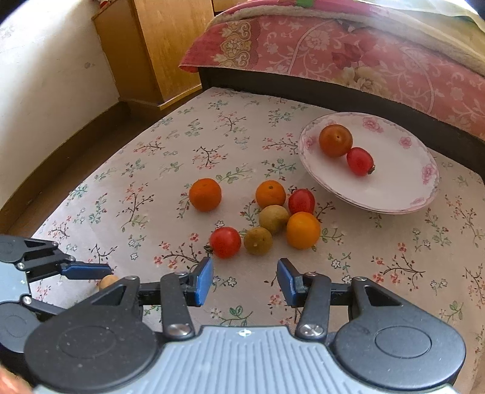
<question>For my lab report, what is the width of the orange fruit at (204, 193)?
[a] 0.036m
[b] 0.017m</question>
<answer>a</answer>
<question>Give me the range from the camera to the orange fruit at (204, 193).
[a] 0.115m
[b] 0.231m</question>
<answer>b</answer>
<question>Before I do anything, I need to know how wide the round red tomato at (224, 241) is.
[a] 0.054m
[b] 0.027m
[c] 0.106m</question>
<answer>b</answer>
<question>Using depth, how far is the round red tomato at (224, 241) from the pink floral quilt at (352, 55)?
[a] 0.223m
[b] 0.149m
[c] 0.332m</question>
<answer>c</answer>
